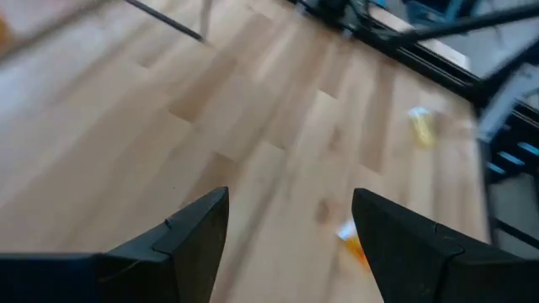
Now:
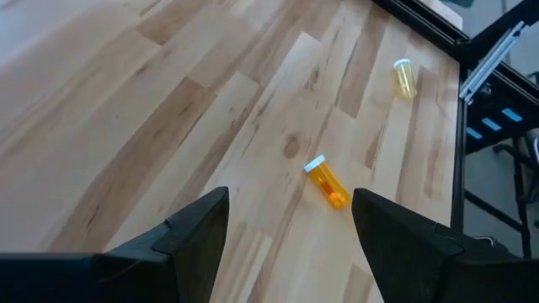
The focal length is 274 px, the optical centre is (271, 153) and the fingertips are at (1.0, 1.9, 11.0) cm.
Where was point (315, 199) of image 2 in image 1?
[352, 265]
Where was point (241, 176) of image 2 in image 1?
[278, 249]
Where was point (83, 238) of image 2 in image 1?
out of view
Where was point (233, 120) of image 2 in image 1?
[264, 191]
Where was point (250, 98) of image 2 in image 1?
[278, 165]
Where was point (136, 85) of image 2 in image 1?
[172, 165]
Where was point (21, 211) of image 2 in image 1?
out of view
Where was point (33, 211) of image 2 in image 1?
out of view
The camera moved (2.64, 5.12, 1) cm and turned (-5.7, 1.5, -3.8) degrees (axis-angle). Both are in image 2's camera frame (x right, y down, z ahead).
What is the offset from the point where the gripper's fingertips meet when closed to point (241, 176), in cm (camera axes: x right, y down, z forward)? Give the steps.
In image 1: (278, 249)
Lens distortion: small
Corrected for the turn = (278, 249) rotated by (5.7, -1.5, 3.8) degrees = (265, 219)
Shift in y = 219 − 176 = 43 px
Pixels from centre = 219 − 153 = 66 px
Depth = (focal length × move down − pixels from centre × move ahead) / shift = (274 × 5.12 − 66 × 1) / 43 = (1402.88 − 66) / 43 = 1336.88 / 43 = 31.1 cm
Right of the camera = (x − centre x) × depth / focal length = (241 − 271) × 31.1 / 274 = -3.4 cm
Down from the camera = (y − centre y) × depth / focal length = (176 − 153) × 31.1 / 274 = 2.6 cm
Offset = (right, down, depth) − fingertips = (-3.4, 2.6, 31.1) − (1.0, 1.9, 11.0) = (-4.4, 0.7, 20.1) cm
Between the fingers? no
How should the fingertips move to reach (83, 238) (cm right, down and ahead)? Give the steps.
In image 1: out of view, so can't triangulate
Depth by eye ≈ 22.9 cm
Right of the camera ≈ -15.9 cm
Down from the camera ≈ 7.2 cm
Offset = (right, down, depth) − fingertips = (-15.9, 7.2, 22.9) − (1.0, 1.9, 11.0) = (-16.9, 5.3, 11.9) cm
Between the fingers? no
